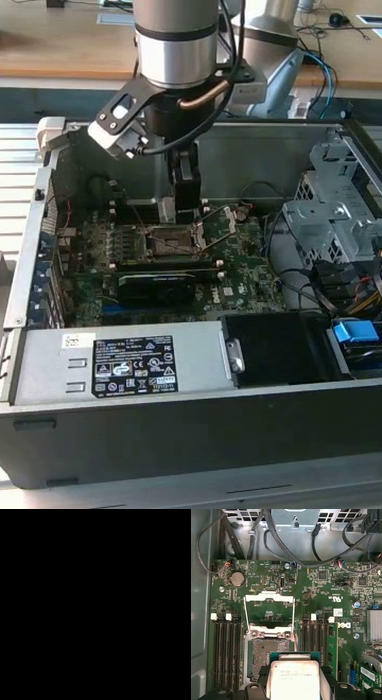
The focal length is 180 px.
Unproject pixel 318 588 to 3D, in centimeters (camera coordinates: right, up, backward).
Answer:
(4.6, 2.3, -25.6)

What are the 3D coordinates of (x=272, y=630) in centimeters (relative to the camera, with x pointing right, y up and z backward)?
(-2.0, -3.6, -24.5)

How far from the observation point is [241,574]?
252 millimetres

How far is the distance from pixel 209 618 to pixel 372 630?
22.8 centimetres

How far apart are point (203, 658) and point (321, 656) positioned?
16.3 cm

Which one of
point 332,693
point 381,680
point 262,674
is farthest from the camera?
point 381,680

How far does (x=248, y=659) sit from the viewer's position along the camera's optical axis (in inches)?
9.73

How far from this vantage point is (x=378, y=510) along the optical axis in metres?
0.185

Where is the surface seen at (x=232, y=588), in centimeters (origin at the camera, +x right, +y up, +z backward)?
(-7.8, 2.3, -25.6)

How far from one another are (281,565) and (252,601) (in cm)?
6.8

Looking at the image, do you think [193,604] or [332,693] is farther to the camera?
[193,604]

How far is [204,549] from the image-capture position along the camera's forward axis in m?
0.238

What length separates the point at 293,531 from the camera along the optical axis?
0.618ft

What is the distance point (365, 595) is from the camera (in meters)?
0.255

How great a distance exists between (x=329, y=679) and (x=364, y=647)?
14.9 centimetres

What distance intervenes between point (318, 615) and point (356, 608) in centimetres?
5.6

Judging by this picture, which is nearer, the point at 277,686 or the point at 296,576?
the point at 277,686

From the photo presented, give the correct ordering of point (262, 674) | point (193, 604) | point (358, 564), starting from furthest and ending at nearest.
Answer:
point (358, 564) → point (193, 604) → point (262, 674)

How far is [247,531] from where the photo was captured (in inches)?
10.97

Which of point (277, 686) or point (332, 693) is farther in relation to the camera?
point (277, 686)

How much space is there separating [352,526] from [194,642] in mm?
284

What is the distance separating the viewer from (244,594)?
10.07 inches

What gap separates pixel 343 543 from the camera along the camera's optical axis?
0.899 ft
